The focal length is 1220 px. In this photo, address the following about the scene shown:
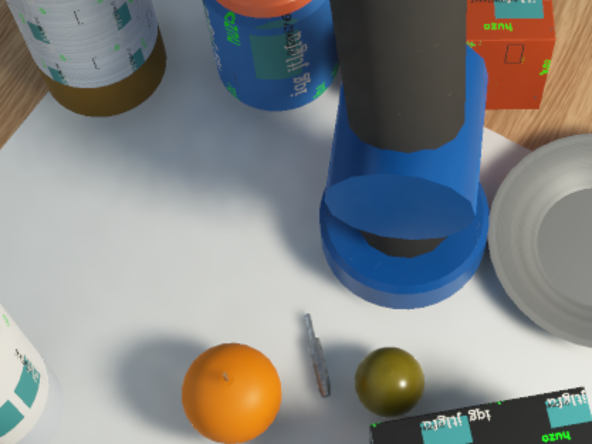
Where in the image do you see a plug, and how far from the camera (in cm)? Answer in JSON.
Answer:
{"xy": [317, 361], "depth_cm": 76.5}

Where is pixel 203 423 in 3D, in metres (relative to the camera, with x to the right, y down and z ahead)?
(-0.054, 0.117, 0.719)

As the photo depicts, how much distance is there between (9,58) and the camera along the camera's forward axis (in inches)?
34.71

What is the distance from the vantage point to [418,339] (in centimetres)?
77.6

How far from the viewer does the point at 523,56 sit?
776mm

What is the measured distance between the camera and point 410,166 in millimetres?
629

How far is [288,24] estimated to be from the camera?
0.750 meters

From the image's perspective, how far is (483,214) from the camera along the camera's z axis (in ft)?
2.527

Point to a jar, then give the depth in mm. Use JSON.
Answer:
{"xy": [269, 6], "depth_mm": 735}

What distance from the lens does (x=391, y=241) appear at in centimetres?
74.2

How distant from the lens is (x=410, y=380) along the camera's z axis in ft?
2.380
